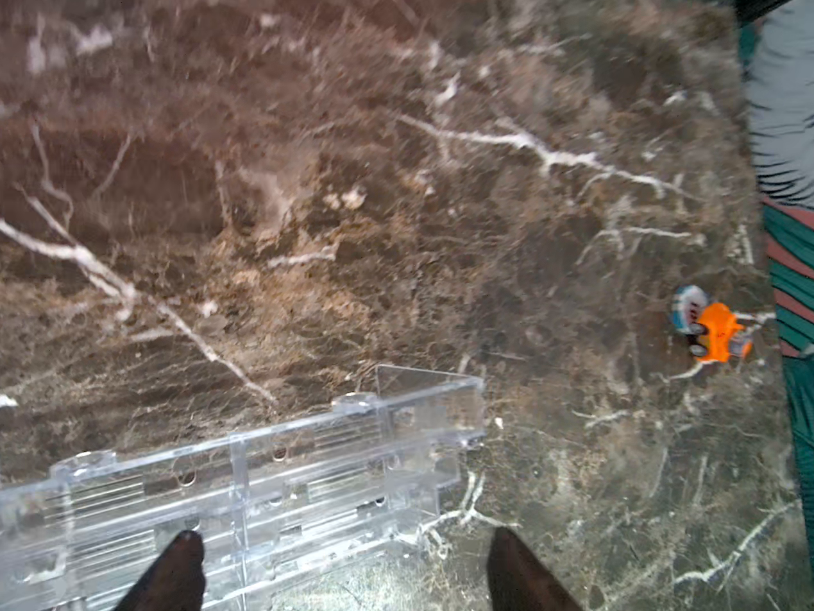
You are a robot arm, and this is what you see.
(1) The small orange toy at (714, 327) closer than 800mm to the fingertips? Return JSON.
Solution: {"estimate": true}
